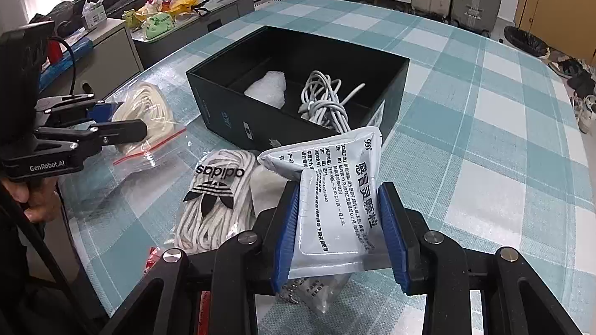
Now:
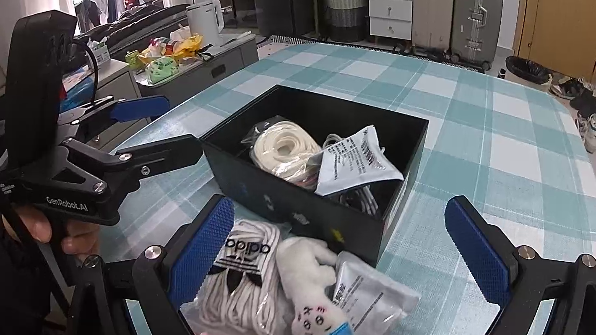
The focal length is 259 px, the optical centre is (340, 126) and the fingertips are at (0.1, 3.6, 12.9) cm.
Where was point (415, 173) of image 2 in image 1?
[394, 112]
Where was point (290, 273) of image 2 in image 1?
[263, 195]
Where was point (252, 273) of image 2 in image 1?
[225, 197]
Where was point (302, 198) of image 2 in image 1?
[277, 119]
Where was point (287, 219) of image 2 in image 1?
[264, 147]
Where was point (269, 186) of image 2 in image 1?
[248, 110]
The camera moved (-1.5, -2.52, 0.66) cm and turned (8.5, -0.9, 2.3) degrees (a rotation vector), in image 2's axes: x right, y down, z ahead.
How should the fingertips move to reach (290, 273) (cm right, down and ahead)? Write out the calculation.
In image 1: (263, 195)
Lens distortion: too large to triangulate
Depth by eye ≈ 14.8 cm
Right of the camera ≈ -3.3 cm
Down from the camera ≈ 9.7 cm
From the fingertips = (right, down, depth) - fingertips = (-3.3, 9.7, 14.8) - (0.1, 3.6, 12.9) = (-3.4, 6.1, 1.9) cm
Between the fingers? no
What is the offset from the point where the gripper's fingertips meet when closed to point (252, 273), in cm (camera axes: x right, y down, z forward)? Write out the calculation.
In image 1: (225, 197)
Lens distortion: too large to triangulate
Depth by eye ≈ 15.4 cm
Right of the camera ≈ -6.3 cm
Down from the camera ≈ 10.5 cm
From the fingertips = (right, down, depth) - fingertips = (-6.3, 10.5, 15.4) - (0.1, 3.6, 12.9) = (-6.4, 6.9, 2.5) cm
Between the fingers? no
